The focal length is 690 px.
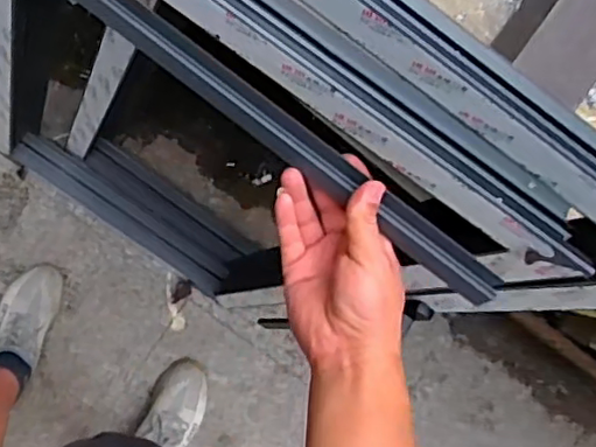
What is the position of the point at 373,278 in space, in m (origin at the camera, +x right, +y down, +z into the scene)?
(0.053, 0.040, 0.535)

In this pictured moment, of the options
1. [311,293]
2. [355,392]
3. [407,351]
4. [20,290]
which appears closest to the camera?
[355,392]

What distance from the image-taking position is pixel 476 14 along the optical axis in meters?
0.804

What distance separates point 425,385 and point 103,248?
0.728m

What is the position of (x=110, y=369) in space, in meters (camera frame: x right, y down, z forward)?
(-0.380, 0.296, 1.353)

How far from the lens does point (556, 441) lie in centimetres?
165.3

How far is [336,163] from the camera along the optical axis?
567 millimetres

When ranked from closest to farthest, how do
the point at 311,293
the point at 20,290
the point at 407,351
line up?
the point at 311,293, the point at 20,290, the point at 407,351

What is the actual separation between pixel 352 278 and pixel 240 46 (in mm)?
197

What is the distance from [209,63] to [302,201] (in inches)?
5.47

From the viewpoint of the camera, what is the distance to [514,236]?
1.963ft

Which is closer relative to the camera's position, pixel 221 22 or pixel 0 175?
pixel 221 22

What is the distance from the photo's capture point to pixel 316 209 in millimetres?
600

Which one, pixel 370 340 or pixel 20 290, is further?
pixel 20 290

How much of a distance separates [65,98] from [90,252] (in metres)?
0.316

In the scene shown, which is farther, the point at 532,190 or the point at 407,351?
the point at 407,351

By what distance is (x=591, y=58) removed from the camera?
73.9 centimetres

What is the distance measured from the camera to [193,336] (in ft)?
4.590

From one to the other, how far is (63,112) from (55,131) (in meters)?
0.041

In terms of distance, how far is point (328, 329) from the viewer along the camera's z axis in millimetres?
537

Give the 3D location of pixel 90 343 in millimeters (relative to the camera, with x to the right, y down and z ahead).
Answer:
(-419, 244, 1343)

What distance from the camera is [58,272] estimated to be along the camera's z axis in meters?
1.312

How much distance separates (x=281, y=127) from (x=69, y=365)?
949 millimetres
